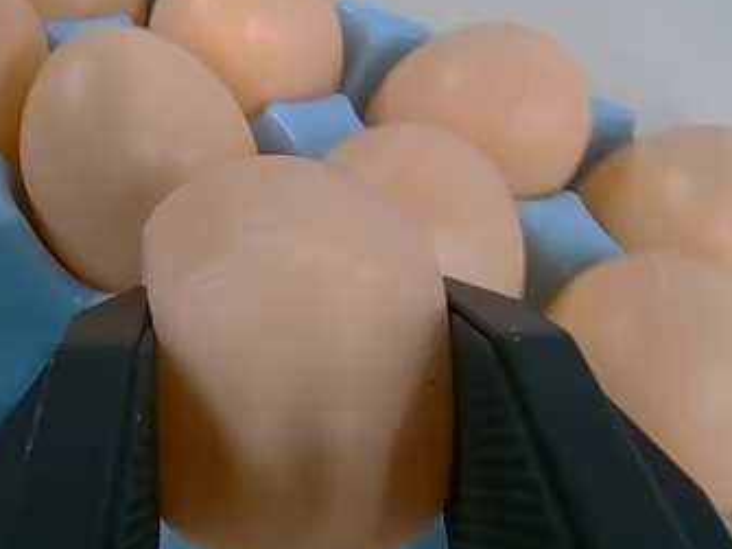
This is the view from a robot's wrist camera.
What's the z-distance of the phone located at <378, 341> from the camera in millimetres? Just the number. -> not found
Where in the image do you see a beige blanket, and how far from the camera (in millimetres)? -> not in this picture
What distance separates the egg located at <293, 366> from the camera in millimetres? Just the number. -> 78
